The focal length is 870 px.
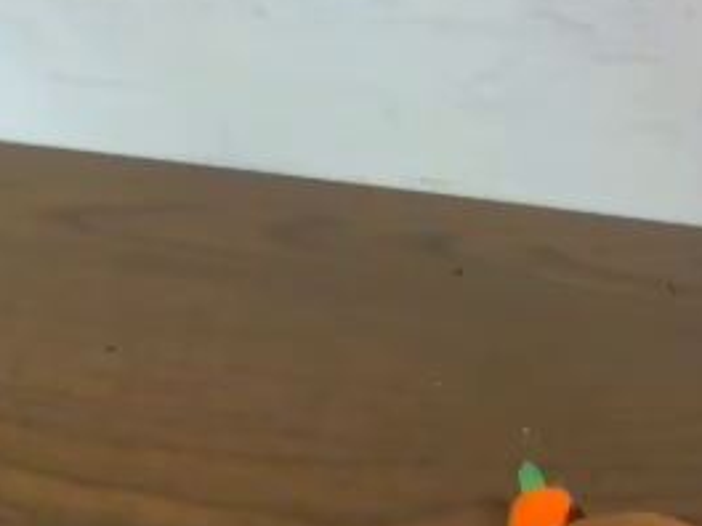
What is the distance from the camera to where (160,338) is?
0.413 metres

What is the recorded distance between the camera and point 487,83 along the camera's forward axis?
1.931 ft

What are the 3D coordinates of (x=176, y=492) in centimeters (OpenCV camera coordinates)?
(-6.8, 8.9, 32.4)

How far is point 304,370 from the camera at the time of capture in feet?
1.349

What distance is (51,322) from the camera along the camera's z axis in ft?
1.341

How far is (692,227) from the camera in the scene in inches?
25.37

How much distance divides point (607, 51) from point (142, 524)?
1.413ft

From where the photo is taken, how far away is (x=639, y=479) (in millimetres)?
381

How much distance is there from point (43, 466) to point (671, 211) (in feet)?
1.572

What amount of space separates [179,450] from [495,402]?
0.509ft

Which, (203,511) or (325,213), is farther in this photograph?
(325,213)

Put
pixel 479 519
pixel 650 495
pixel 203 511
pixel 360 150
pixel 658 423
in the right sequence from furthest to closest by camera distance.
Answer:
pixel 360 150 > pixel 658 423 > pixel 650 495 > pixel 479 519 > pixel 203 511

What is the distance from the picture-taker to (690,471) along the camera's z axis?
15.45 inches

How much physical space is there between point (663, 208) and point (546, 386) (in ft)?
0.838

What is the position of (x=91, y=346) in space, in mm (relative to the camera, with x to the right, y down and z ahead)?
(-124, 40, 399)

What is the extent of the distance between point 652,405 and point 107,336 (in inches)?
10.52

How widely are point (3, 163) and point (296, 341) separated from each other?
0.261 m

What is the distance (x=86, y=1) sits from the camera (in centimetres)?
54.5

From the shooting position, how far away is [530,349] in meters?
0.463

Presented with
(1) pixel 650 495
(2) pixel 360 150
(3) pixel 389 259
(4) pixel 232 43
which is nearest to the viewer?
(1) pixel 650 495

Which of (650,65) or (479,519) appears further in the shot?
(650,65)

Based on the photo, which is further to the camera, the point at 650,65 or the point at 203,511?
the point at 650,65

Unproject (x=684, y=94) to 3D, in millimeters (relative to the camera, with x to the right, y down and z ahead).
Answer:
(213, -108, 599)
